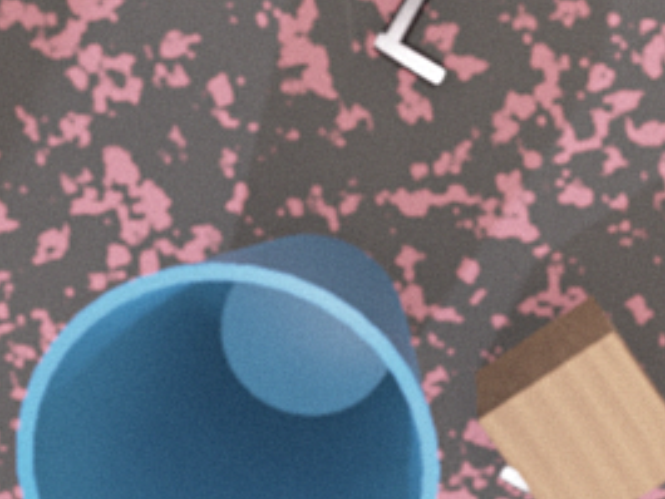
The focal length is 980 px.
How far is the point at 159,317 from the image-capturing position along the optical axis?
0.804 feet

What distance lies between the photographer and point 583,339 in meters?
0.259

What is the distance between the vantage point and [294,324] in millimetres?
300

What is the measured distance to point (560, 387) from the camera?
25.3 cm

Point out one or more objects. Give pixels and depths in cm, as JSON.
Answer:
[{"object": "block", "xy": [580, 420], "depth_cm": 25.4}, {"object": "cup", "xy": [234, 447], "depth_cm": 27.7}]
